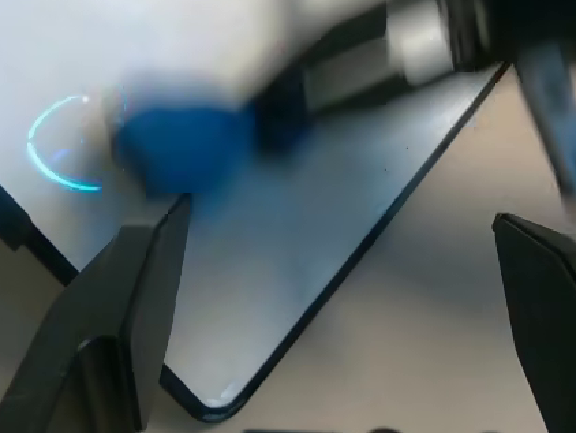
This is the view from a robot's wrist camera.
The distance from the camera to pixel [539, 332] comes out to 10 centimetres.
Pixel [531, 235] has a depth from the camera of 11 centimetres.
Pixel [535, 14] has a depth from the camera of 15 centimetres.
Looking at pixel [68, 429] and pixel [556, 261], what sits nearer the lens is pixel [68, 429].
